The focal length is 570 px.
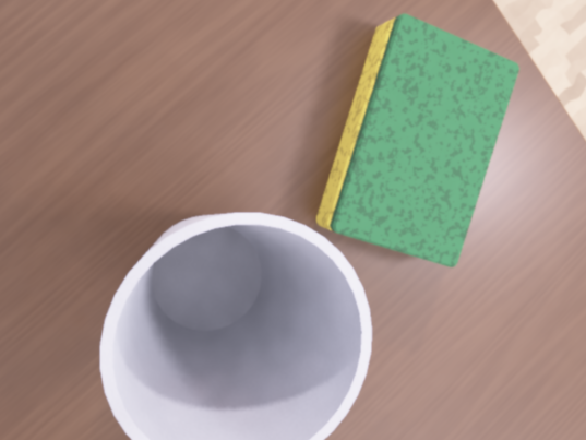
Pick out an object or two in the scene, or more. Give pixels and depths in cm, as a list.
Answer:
- sponge (418, 141): 23.5 cm
- cup (235, 344): 22.9 cm

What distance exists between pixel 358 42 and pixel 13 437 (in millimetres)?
219

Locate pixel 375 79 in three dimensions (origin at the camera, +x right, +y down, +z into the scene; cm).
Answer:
(3.4, -5.8, 23.2)

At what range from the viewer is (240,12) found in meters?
0.236

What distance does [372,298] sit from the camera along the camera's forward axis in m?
0.267

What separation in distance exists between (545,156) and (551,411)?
13.5 cm

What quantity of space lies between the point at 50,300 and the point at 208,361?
0.070 meters

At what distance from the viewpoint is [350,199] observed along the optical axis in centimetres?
23.1

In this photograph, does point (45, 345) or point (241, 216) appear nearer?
point (241, 216)

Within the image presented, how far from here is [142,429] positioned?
152 mm

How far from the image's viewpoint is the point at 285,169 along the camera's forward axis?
0.817 ft

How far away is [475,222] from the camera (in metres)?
0.276

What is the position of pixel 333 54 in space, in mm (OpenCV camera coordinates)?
(18, -73, 248)

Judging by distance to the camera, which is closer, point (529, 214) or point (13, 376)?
point (13, 376)

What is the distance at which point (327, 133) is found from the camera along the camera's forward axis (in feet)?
0.826

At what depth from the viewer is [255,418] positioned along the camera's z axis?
0.181m

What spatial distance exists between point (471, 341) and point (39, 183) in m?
0.211
